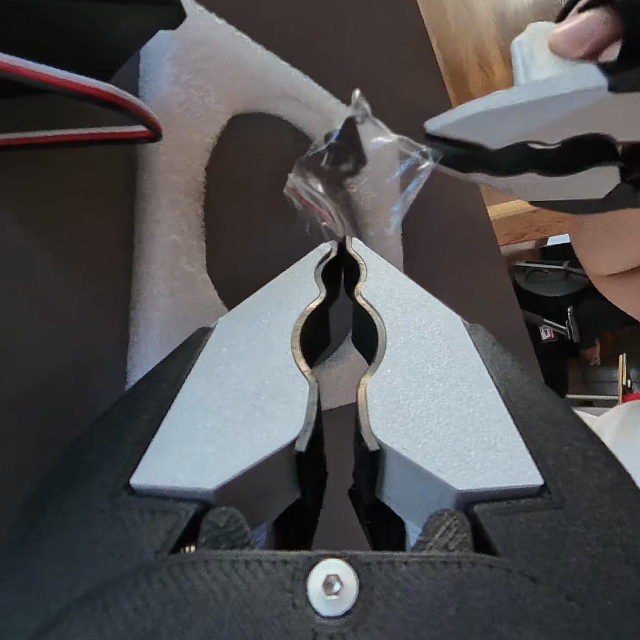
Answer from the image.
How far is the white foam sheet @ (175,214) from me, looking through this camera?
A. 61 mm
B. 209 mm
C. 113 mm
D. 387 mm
C. 113 mm
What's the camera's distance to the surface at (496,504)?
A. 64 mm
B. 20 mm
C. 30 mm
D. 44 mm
A. 64 mm
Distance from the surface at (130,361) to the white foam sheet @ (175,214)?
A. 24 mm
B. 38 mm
B. 38 mm
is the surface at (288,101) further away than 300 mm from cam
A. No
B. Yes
A. No
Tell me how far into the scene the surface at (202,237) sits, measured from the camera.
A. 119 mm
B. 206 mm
A. 119 mm
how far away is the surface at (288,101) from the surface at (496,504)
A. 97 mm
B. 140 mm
B. 140 mm
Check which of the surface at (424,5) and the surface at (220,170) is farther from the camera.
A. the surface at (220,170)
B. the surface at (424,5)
B. the surface at (424,5)
